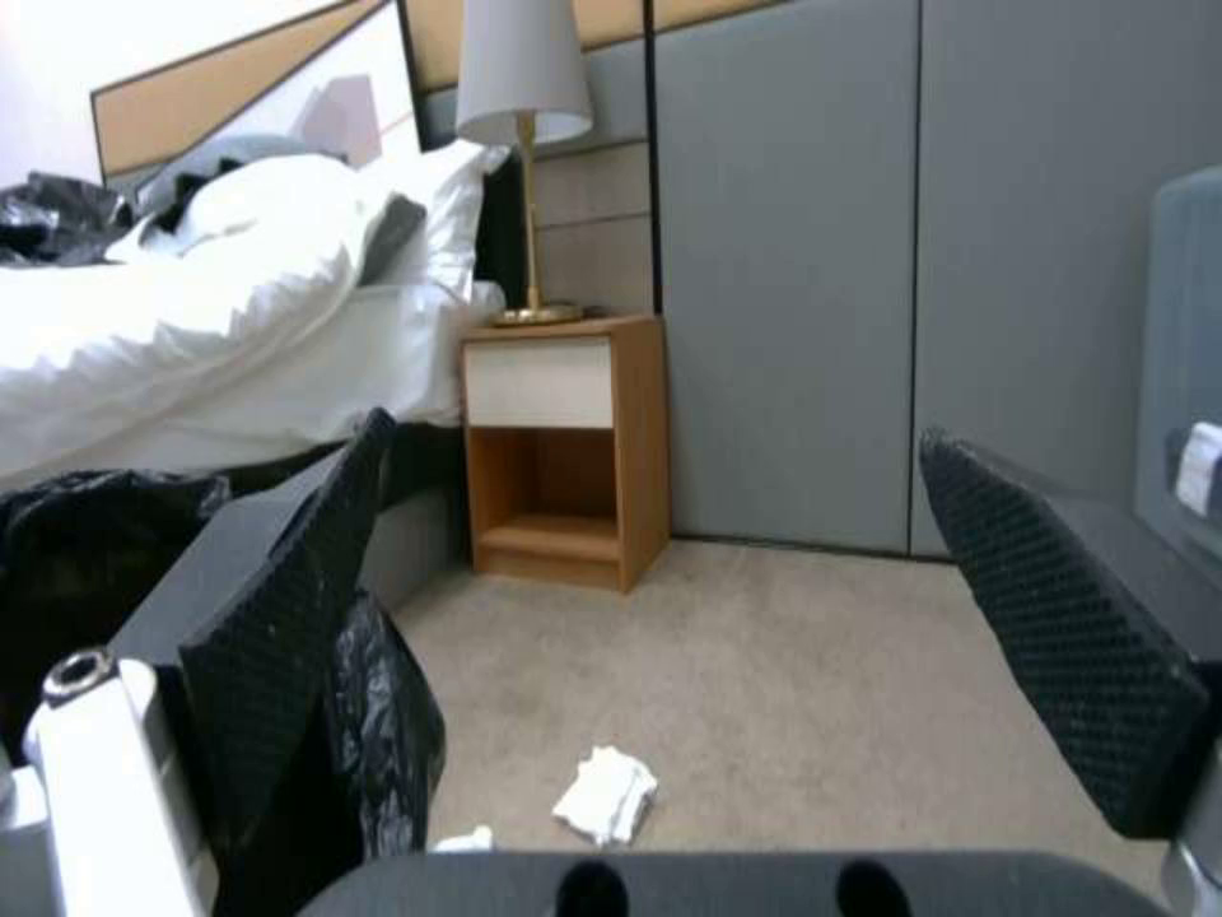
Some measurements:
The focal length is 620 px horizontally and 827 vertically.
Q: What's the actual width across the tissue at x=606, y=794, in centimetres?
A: About 10 cm
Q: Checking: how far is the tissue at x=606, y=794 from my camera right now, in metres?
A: About 0.75 m
